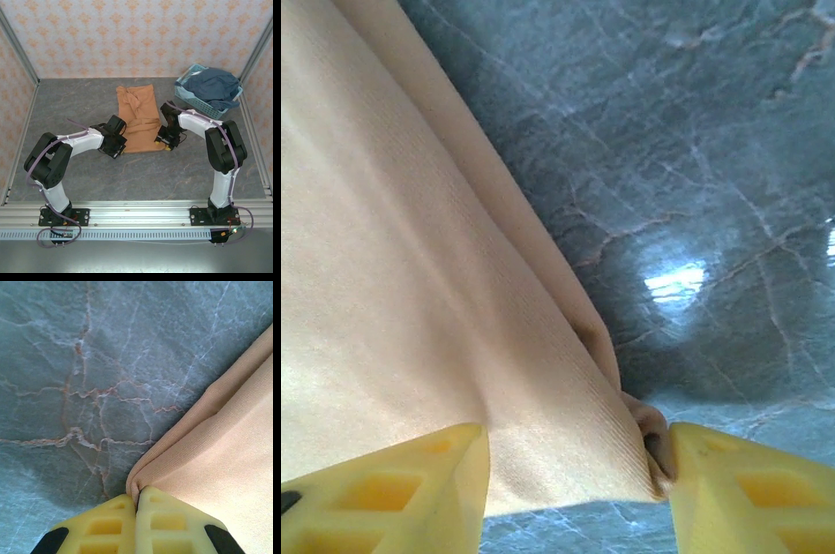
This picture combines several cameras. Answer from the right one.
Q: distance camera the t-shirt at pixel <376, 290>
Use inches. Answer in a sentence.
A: The t-shirt at pixel <376, 290> appears at a camera distance of 3.8in.
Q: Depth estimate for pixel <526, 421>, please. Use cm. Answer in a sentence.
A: Seen from the camera, pixel <526, 421> lies at a depth of 9.7cm.
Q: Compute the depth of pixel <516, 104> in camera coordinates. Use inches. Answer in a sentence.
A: The depth of pixel <516, 104> is 2.8in.
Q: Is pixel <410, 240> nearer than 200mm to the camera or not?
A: yes
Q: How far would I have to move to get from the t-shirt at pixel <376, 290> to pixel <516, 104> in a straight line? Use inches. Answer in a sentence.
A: From the t-shirt at pixel <376, 290> to pixel <516, 104> it is 2.0in.
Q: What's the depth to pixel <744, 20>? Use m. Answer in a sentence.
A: The distance from the camera to pixel <744, 20> is 0.057m.
